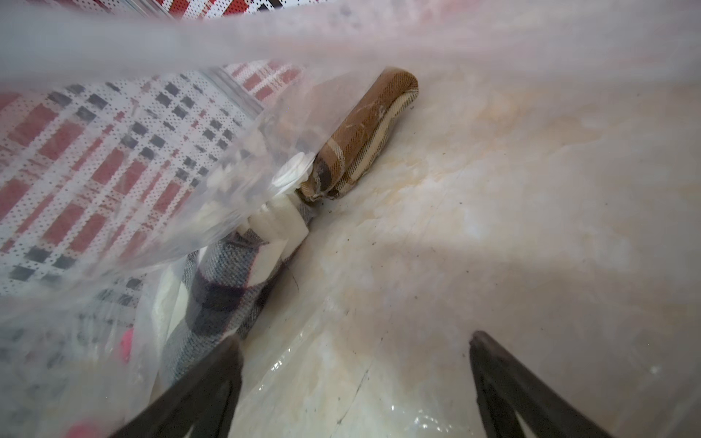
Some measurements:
If the gripper were directly over the rolled brown plaid scarf at column 367, row 129 but should be over the grey checked scarf at column 223, row 280, which way should it shift to correct the error, left or right? Return JSON.
Answer:
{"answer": "left"}
Which way should the wrist shift in the image, left or right, to go from hovering above the grey checked scarf at column 223, row 280 to hovering above the rolled brown plaid scarf at column 367, row 129? Return JSON.
Answer:
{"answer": "right"}
